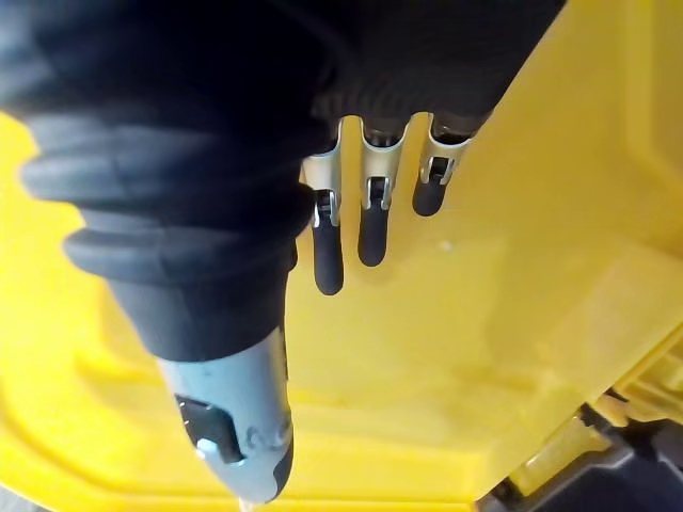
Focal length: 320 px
What's the depth to the spot at <288, 365>?
a) 26.4 inches b) 3.5 inches c) 13.4 inches d) 6.8 inches
d
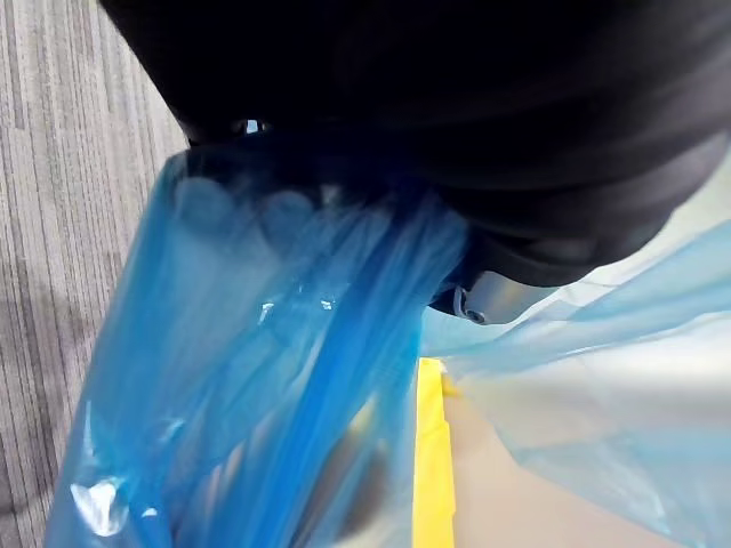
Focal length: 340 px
What's the depth to the spot at <67, 19>?
a) 35.1 inches b) 19.5 inches c) 63.4 inches d) 114.3 inches
b
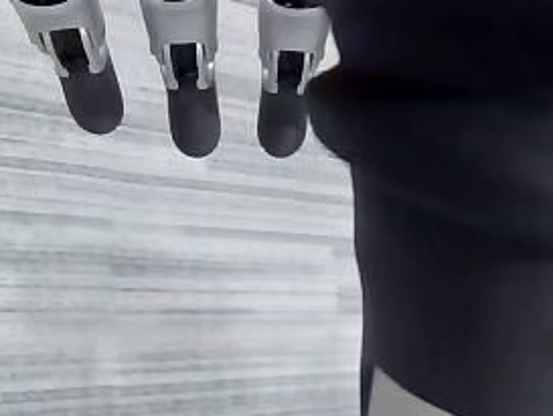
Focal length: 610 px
What's the depth to the spot at <359, 74>?
a) 1.1 inches b) 1.7 inches c) 2.5 inches
c
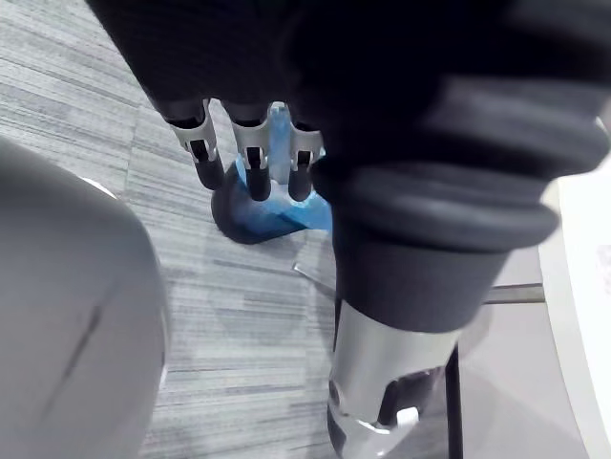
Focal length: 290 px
What's the depth to the spot at <222, 224>?
a) 15.7 inches b) 25.6 inches
b
